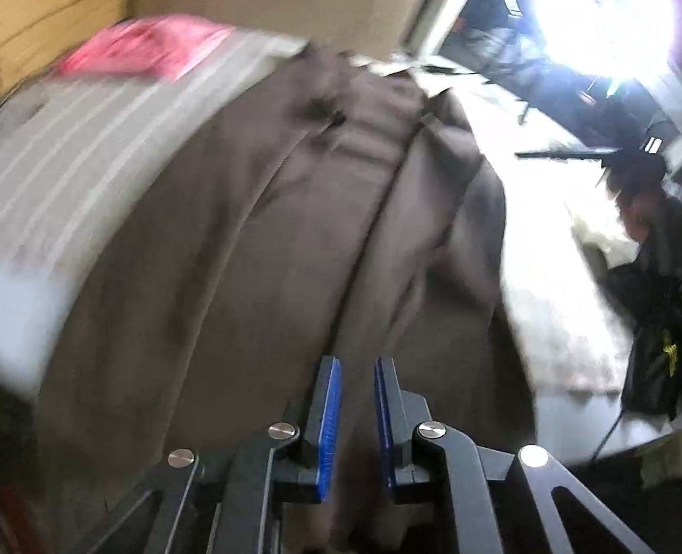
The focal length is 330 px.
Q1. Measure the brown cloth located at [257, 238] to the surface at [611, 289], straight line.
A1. Approximately 18.1 inches

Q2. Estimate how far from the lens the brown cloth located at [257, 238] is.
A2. Approximately 8.8 inches

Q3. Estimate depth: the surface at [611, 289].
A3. Approximately 13.9 inches

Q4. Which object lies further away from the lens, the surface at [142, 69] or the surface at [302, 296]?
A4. The surface at [142, 69]

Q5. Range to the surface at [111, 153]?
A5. Approximately 8.5 inches

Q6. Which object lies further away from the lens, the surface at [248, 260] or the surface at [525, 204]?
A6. The surface at [525, 204]

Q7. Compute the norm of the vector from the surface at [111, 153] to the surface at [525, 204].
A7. Approximately 17.7 inches

